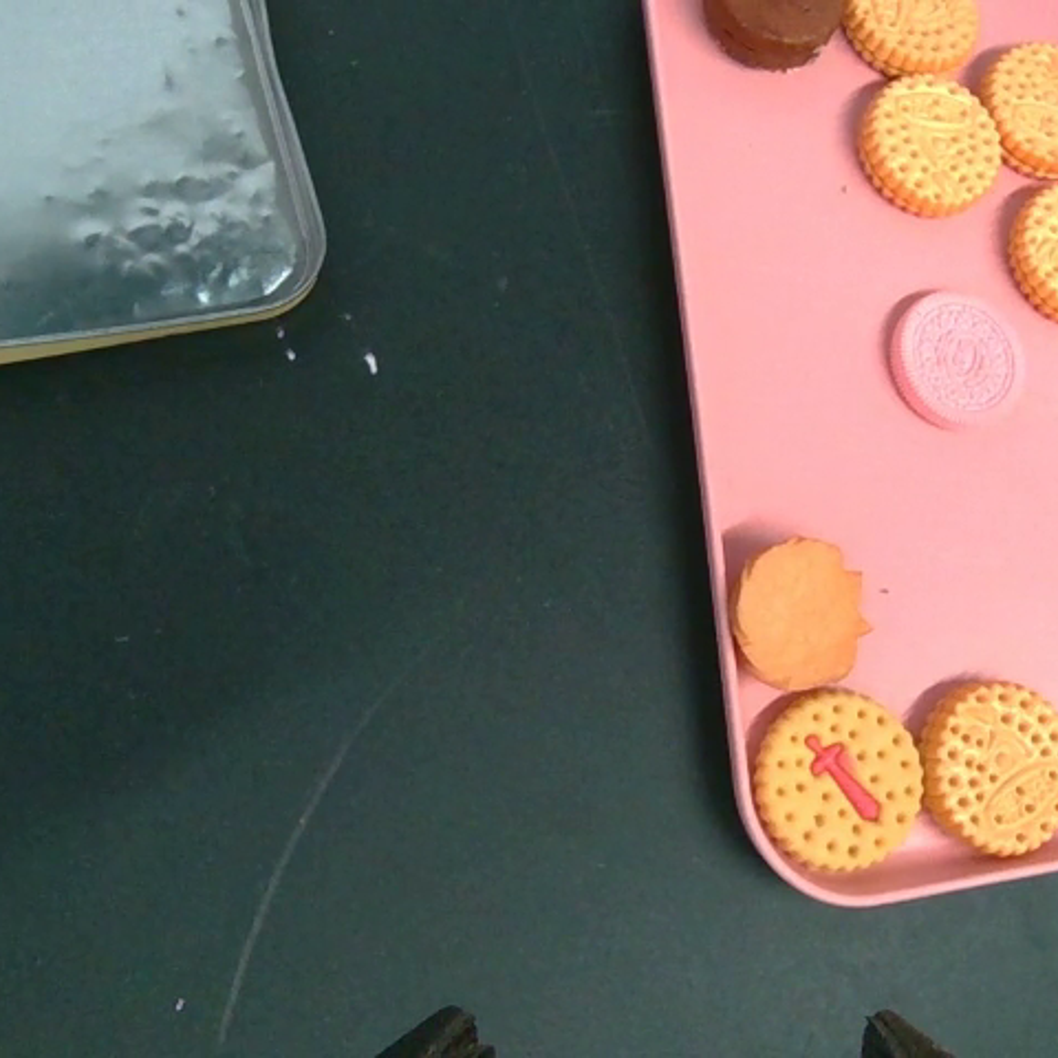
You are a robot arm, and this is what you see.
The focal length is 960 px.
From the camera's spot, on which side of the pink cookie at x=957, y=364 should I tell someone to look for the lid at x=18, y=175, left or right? Left.
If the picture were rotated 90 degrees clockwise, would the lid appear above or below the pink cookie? Above.
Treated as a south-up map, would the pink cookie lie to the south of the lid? No.
